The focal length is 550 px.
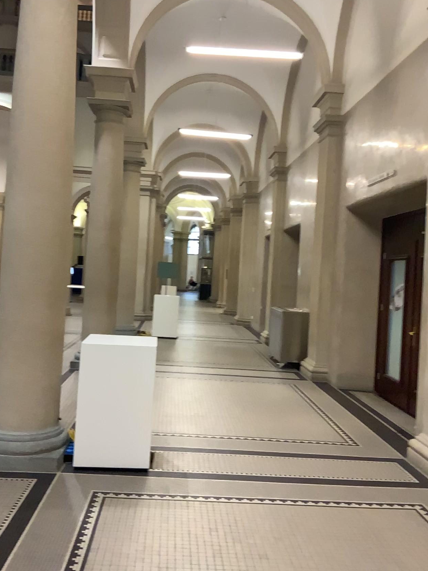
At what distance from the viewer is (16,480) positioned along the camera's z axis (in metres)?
4.06

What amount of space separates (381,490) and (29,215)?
3.49 m

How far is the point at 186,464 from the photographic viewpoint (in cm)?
454

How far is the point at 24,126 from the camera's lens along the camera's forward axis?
14.2ft

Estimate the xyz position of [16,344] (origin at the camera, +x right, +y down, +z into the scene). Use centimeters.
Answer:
(-155, 46, 430)

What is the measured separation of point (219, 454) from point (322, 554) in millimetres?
1655

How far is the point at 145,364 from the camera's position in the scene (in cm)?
440

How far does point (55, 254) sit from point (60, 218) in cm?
30

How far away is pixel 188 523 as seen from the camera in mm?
3541

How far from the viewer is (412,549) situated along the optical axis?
3.42m

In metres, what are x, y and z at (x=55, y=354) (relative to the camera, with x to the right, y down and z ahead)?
(-1.32, 0.57, 4.56)

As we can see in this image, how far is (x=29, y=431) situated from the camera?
4431mm

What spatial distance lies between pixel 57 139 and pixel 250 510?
317 centimetres

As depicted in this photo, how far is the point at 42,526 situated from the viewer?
11.1 feet

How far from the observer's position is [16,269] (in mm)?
4293

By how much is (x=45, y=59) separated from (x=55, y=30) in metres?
0.24

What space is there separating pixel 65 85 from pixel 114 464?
306cm

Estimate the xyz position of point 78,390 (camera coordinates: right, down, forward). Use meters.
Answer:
(-1.08, 0.83, 4.39)
